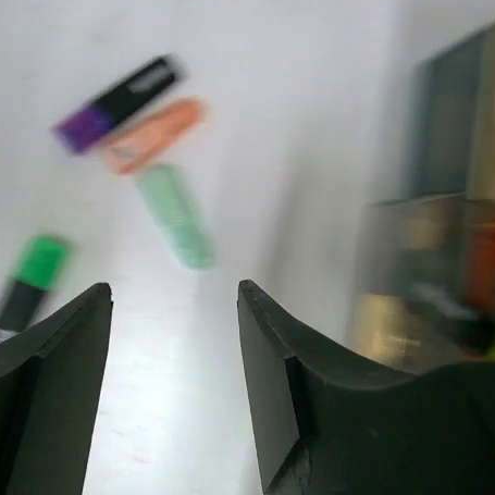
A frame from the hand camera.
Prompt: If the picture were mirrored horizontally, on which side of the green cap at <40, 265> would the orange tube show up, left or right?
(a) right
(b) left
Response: (b) left

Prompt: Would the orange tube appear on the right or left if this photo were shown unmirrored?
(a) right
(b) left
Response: (b) left

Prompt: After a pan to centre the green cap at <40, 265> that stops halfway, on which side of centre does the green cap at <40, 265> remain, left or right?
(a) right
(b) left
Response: (b) left

